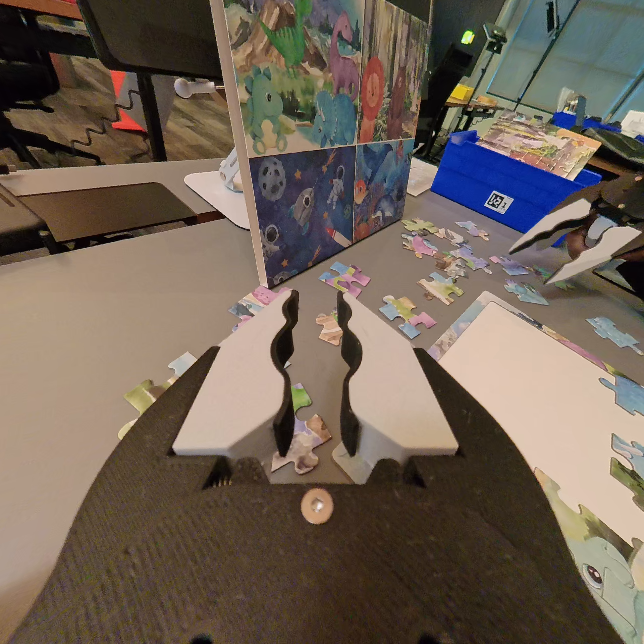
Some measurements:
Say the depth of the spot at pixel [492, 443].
6.5 cm
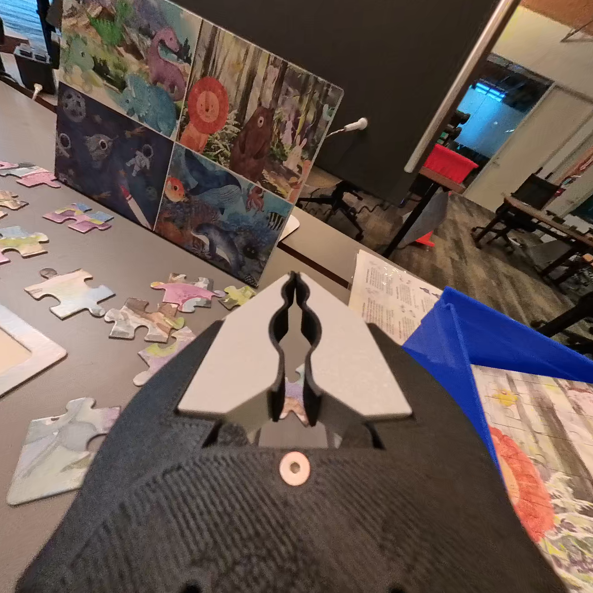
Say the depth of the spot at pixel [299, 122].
24.5 cm
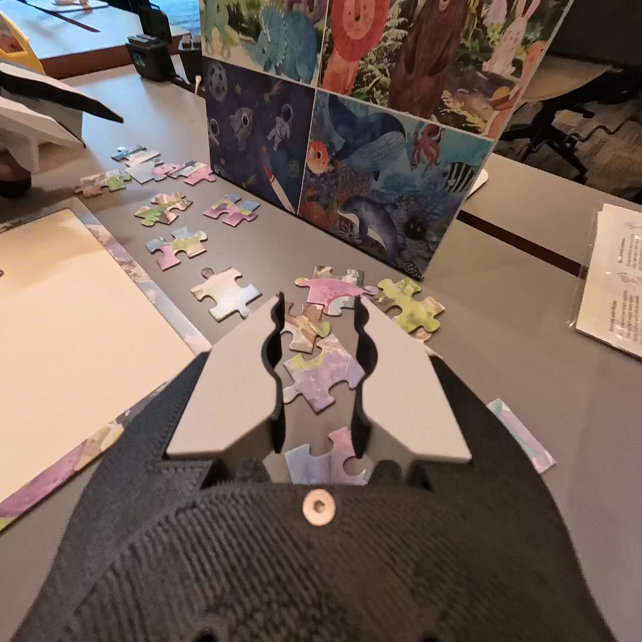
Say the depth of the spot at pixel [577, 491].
15.8 cm
